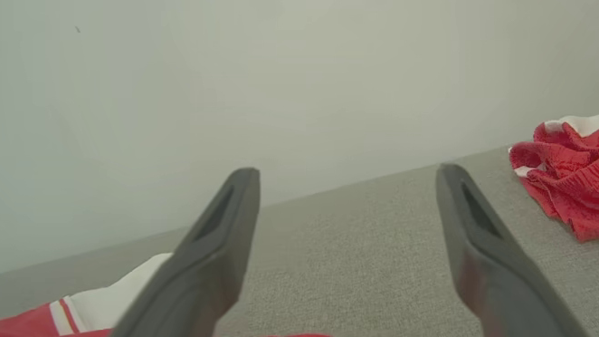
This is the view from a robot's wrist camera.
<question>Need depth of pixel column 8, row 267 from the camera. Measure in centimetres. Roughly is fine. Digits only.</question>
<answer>79</answer>
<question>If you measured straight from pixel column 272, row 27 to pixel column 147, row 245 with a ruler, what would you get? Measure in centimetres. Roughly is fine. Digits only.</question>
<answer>31</answer>
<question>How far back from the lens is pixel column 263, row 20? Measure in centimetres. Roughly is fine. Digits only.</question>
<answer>59</answer>
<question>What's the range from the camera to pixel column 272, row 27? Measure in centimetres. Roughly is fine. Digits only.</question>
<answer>59</answer>
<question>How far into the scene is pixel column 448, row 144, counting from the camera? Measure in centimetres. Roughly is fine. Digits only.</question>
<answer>62</answer>
